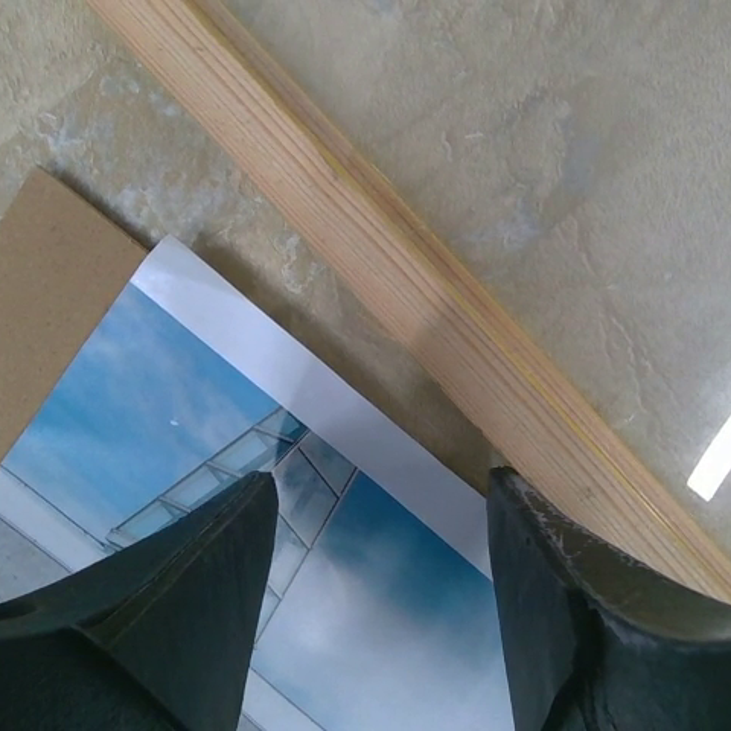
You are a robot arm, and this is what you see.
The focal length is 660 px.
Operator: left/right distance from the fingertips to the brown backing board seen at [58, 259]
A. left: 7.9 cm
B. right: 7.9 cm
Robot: A
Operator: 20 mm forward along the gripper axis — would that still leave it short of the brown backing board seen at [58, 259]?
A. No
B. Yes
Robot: B
